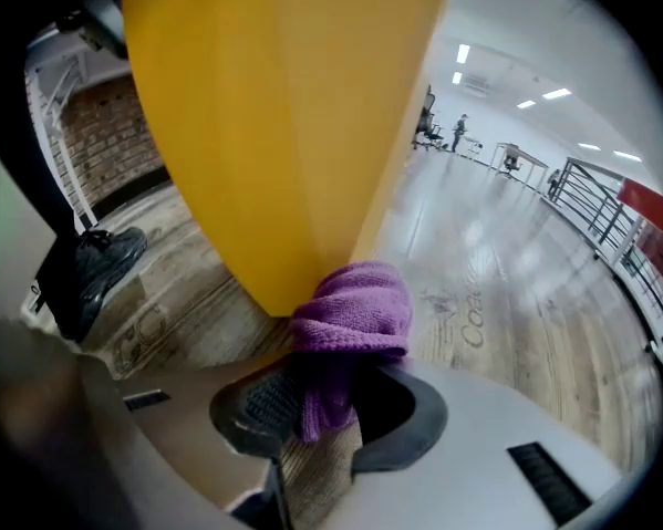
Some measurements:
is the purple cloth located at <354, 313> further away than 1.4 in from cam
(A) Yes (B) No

(A)

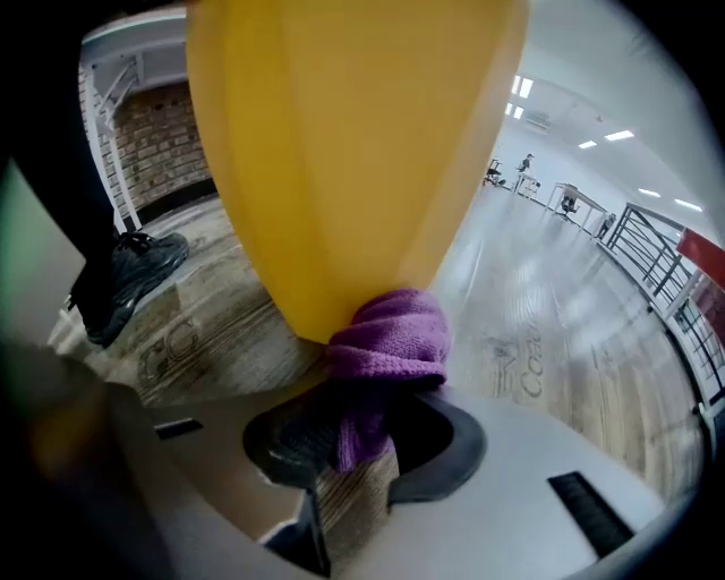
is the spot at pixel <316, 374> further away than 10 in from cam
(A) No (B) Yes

(A)

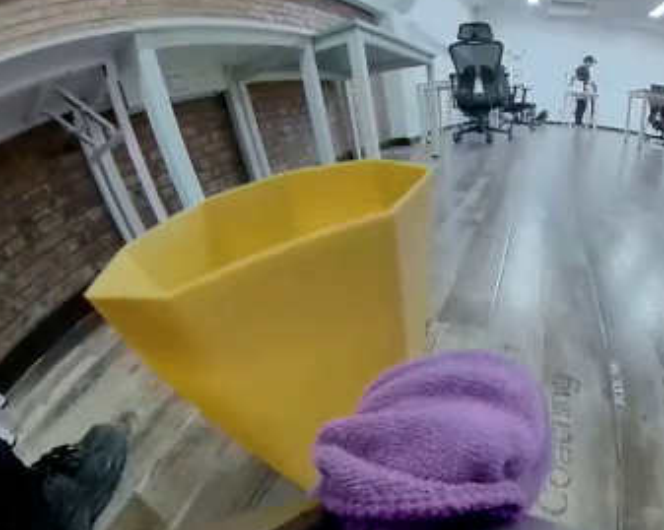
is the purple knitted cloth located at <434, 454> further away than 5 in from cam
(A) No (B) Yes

(A)

